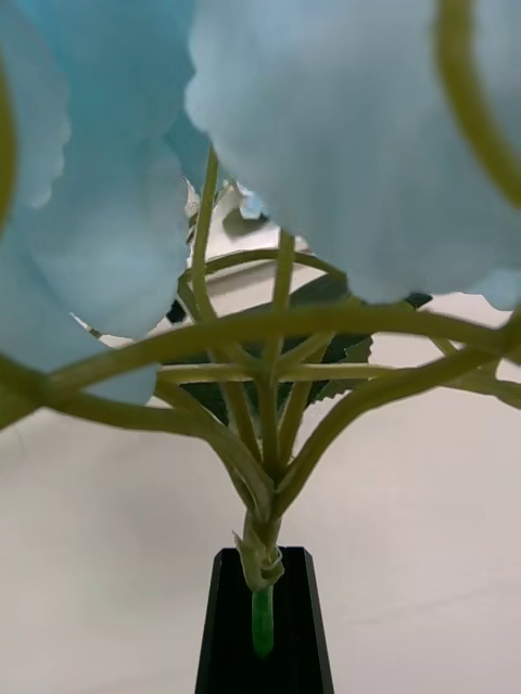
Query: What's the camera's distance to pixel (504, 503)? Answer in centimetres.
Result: 34.5 centimetres
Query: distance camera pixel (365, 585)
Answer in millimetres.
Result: 331 millimetres
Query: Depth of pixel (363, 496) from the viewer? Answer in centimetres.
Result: 37.9 centimetres
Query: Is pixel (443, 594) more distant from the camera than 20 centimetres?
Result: yes
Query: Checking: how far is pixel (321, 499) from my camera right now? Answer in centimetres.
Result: 38.6 centimetres
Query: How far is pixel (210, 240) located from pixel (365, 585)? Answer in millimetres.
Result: 574 millimetres
